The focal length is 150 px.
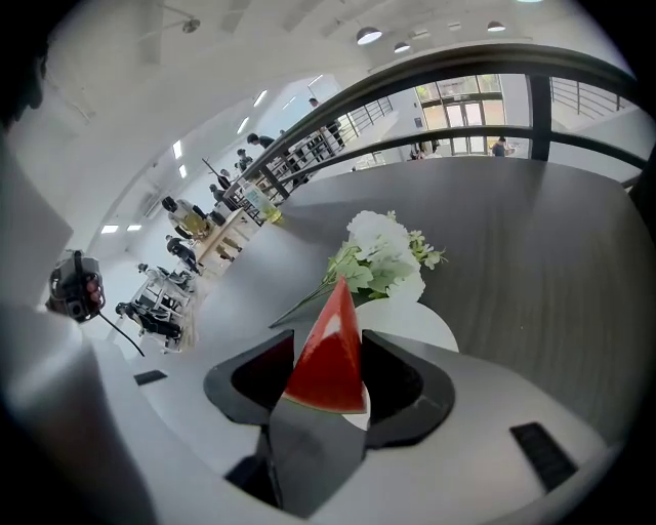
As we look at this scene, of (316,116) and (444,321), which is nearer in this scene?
(444,321)

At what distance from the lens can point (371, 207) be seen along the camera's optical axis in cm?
33.4

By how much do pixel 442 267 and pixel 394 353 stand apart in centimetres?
16.6

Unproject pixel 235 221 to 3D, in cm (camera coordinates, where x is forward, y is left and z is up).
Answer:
(163.9, 108.0, 41.6)

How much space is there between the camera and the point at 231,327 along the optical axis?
1.136ft

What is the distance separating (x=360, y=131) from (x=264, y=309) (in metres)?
5.230

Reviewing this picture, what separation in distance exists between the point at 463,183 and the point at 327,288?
33.6cm

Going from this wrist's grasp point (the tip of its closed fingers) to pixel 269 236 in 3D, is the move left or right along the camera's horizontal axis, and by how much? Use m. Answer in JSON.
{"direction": "left", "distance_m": 0.214}

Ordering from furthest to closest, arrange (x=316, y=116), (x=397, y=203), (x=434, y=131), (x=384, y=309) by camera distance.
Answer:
1. (x=316, y=116)
2. (x=434, y=131)
3. (x=397, y=203)
4. (x=384, y=309)

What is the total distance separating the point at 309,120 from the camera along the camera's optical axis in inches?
20.16

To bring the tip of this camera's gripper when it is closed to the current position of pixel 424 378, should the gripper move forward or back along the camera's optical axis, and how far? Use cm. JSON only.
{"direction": "back", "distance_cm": 6.1}

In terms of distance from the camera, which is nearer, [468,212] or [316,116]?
[468,212]

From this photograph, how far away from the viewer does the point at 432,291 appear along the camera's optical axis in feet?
0.545

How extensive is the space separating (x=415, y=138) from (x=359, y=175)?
22.9 cm

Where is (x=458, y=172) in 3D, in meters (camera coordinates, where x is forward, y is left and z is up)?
(0.251, -0.284, 0.184)

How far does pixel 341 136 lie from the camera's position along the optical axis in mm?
3412

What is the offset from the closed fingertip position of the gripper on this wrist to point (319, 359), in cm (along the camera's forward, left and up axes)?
(-3.1, -0.3, -0.3)

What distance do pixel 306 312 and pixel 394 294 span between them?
0.491 ft

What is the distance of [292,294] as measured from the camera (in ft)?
0.991

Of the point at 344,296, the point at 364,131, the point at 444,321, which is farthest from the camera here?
the point at 364,131

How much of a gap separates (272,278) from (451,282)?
36.6 cm

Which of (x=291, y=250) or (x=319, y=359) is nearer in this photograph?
(x=319, y=359)

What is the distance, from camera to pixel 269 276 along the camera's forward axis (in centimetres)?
39.3

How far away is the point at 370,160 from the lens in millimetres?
3847

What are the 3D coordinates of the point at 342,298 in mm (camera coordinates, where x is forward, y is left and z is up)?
(95, -10, -26)

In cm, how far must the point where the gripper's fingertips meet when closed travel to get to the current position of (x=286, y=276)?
26.0

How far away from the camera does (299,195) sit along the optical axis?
66.3cm
